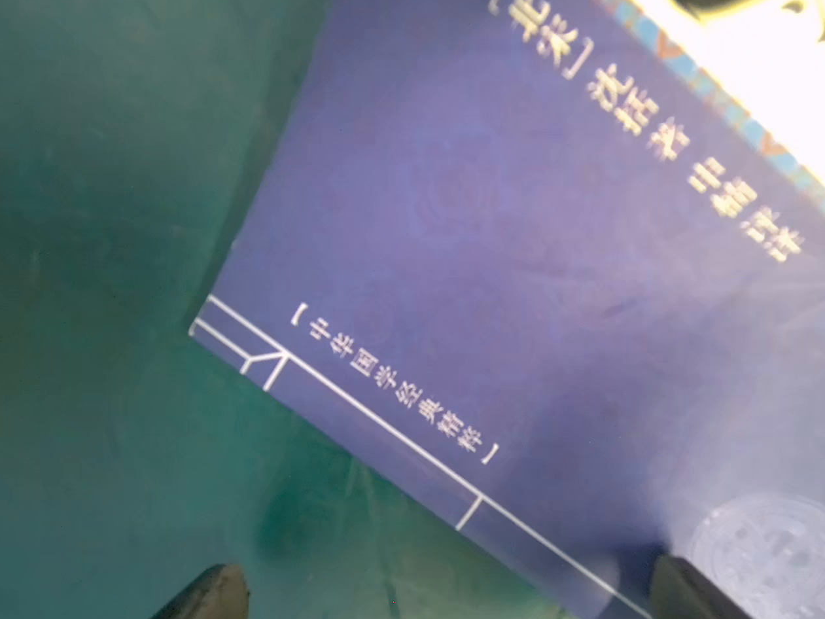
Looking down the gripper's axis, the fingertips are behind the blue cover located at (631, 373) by 1.3 cm.
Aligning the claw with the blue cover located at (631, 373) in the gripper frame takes 3.7 cm right and 3.3 cm up.
